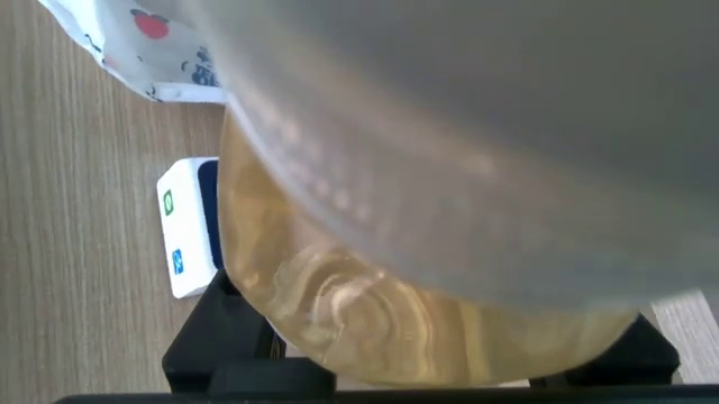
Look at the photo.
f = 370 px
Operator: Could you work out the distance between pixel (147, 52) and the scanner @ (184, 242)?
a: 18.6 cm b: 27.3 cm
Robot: a
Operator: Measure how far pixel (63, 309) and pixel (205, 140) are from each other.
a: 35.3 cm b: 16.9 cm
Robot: b
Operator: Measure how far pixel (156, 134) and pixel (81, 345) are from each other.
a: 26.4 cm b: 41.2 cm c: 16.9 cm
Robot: c
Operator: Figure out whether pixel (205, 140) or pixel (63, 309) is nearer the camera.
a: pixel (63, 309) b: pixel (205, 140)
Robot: a
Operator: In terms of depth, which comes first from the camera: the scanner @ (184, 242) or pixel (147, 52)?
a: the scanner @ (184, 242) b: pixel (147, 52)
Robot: a
